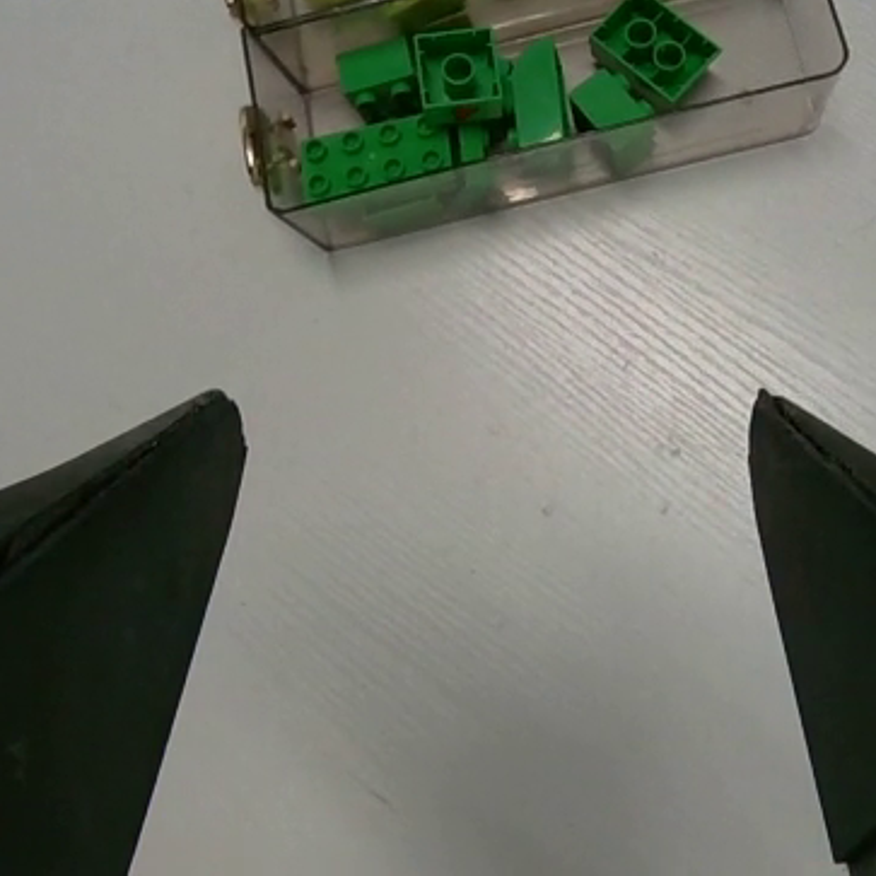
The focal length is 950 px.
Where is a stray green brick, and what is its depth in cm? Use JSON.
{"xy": [380, 85], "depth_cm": 40.0}
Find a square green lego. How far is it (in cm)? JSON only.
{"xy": [462, 66], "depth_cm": 38.3}
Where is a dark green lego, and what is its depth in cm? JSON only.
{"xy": [541, 109], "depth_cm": 38.5}
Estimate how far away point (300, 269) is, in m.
0.422
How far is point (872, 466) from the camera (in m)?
0.112
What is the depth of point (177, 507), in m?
0.123
